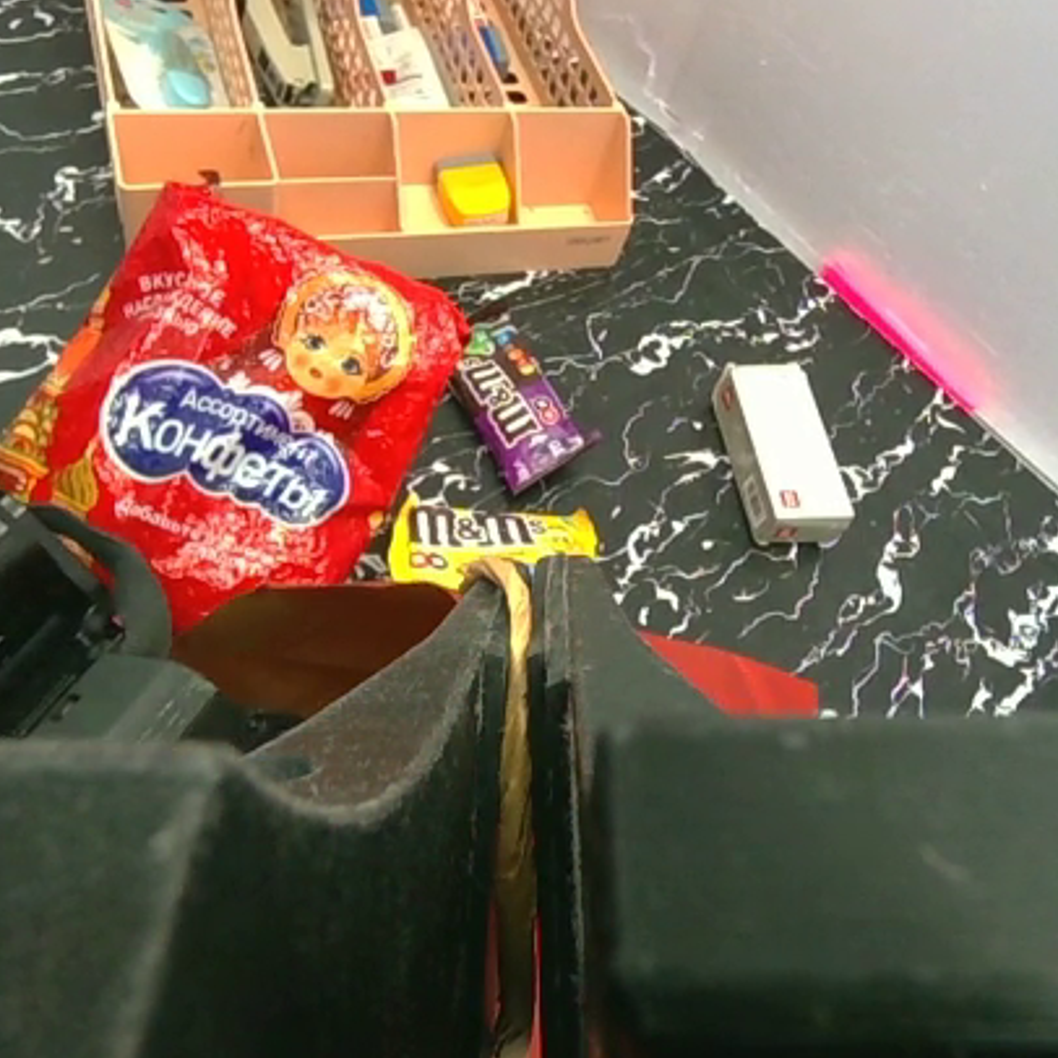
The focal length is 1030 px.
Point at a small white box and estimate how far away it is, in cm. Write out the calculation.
Location: (793, 493)
Edge pixels: (756, 366), (808, 541)
Size in pixels = √((808 - 756)² + (541 - 366)²) = 183 px
Actual size ≈ 11.9 cm
Distance from the camera = focal length × actual size / size in pixels = 1030 × 11.9 / 183 = 67.0 cm
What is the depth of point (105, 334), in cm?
50.1
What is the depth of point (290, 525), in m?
0.487
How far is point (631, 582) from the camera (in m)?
0.590
